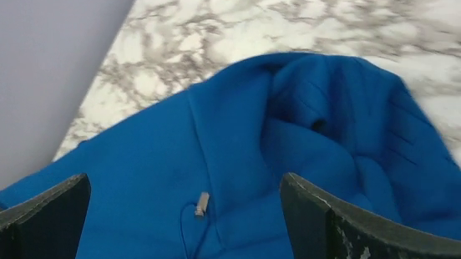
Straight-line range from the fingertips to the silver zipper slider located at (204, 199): 4.5 in.
